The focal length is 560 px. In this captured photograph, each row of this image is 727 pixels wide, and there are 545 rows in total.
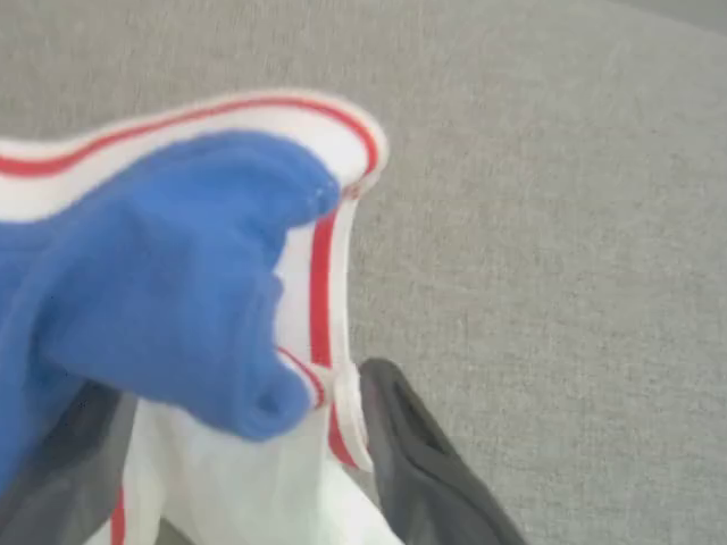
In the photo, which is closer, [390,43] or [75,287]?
[75,287]

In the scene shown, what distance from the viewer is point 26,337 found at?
2.92 inches

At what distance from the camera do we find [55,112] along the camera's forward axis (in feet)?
0.597

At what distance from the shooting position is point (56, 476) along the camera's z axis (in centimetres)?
6.6

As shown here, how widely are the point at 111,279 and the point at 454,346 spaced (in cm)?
13.8

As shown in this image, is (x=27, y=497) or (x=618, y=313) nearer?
(x=27, y=497)

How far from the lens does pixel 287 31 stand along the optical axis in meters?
0.227

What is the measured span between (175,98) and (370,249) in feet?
0.293

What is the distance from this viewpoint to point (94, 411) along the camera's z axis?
0.079 metres

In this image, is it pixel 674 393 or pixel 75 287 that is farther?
pixel 674 393

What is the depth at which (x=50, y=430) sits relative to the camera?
7.4cm

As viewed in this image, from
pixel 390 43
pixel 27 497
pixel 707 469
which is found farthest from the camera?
pixel 390 43

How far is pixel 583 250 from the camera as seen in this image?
0.744 feet

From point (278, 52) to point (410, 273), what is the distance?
0.329 ft

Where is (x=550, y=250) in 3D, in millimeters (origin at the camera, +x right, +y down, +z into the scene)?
(65, -7, 222)

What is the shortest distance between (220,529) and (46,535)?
0.212ft

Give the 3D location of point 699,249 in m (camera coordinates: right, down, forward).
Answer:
(0.124, -0.008, 0.246)

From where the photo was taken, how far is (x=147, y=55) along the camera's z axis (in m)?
0.203

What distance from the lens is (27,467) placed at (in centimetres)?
6.7

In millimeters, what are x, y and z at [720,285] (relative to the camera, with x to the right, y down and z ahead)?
(130, 6, 243)

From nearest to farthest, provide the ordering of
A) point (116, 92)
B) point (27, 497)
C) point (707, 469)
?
point (27, 497)
point (116, 92)
point (707, 469)

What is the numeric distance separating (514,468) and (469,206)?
0.091m
